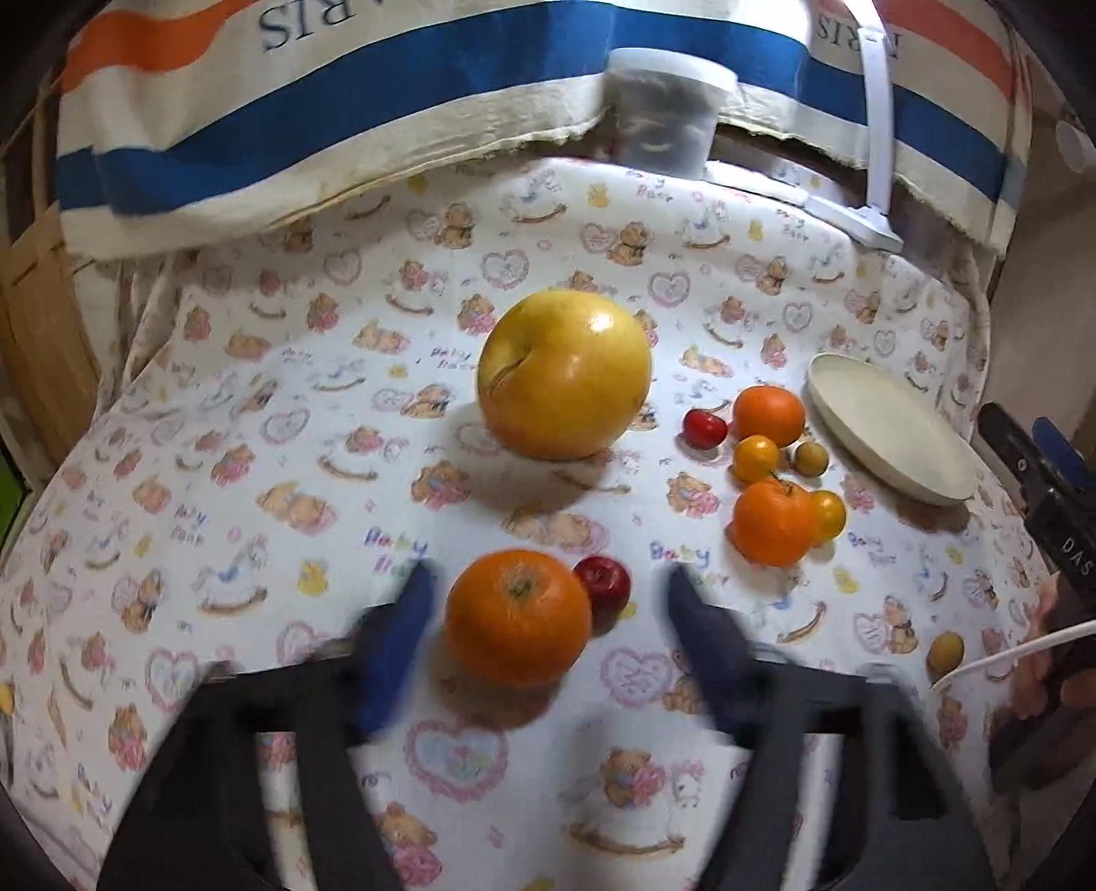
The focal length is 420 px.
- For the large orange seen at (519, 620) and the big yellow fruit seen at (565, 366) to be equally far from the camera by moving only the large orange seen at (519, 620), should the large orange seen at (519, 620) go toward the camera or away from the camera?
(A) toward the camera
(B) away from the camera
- B
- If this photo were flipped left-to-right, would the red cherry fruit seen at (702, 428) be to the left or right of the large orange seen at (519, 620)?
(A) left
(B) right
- A
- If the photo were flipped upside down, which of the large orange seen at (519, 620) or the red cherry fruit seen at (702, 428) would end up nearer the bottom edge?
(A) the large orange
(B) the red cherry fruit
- B
